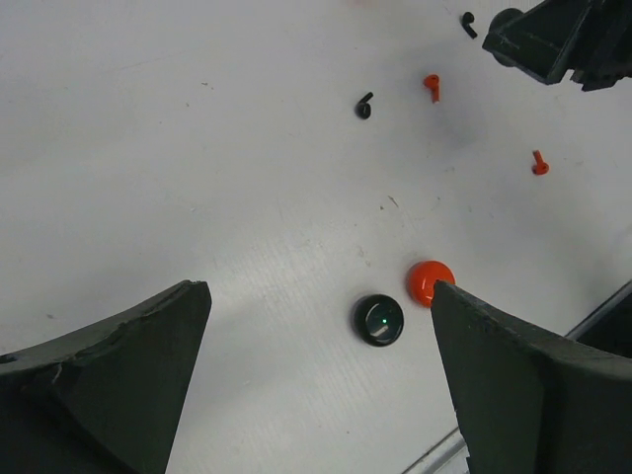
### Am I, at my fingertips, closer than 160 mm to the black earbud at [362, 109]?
no

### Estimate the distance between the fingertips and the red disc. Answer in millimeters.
around 258 mm

